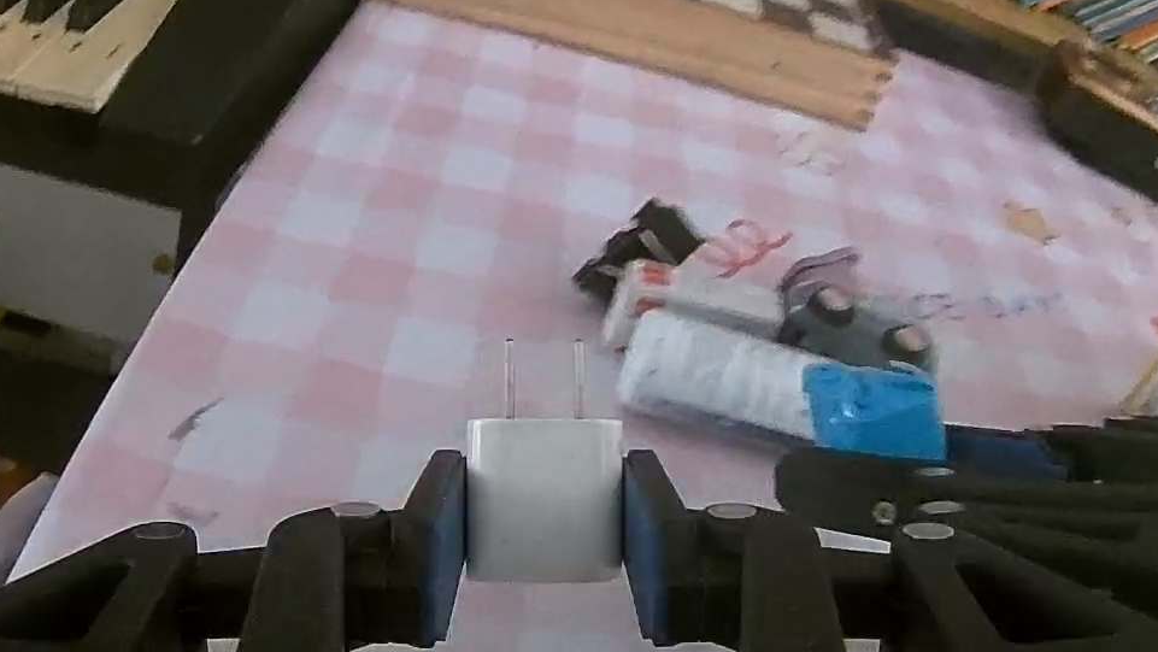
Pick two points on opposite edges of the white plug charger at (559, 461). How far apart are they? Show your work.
True size ≈ 2.2 cm
Edge pixels: (466, 460), (621, 463)
Apparent size = √((621 − 466)² + (463 − 460)²) = 155 px
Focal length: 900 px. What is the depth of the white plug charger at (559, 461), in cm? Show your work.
Depth = focal length × true size / apparent size = 900 × 2.2 / 155 = 12.8 cm
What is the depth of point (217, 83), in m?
0.358
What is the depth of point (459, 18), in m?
0.464
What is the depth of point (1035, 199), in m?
0.473
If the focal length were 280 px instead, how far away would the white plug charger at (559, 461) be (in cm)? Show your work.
Depth = focal length × true size / apparent size = 280 × 2.2 / 155 = 4.0 cm
